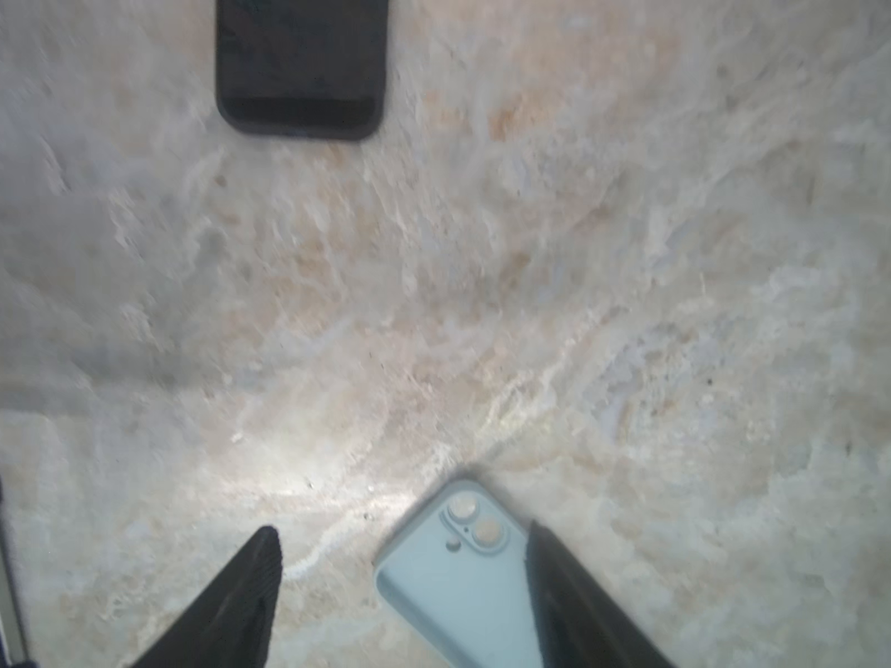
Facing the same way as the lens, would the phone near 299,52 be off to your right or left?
left
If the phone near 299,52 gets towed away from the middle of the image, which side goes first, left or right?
left
